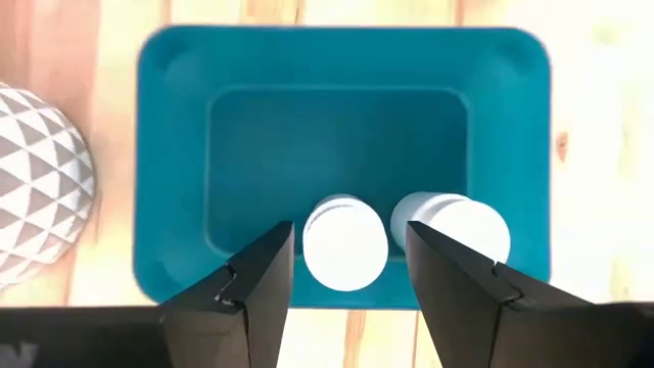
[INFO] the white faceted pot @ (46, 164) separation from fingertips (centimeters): 17
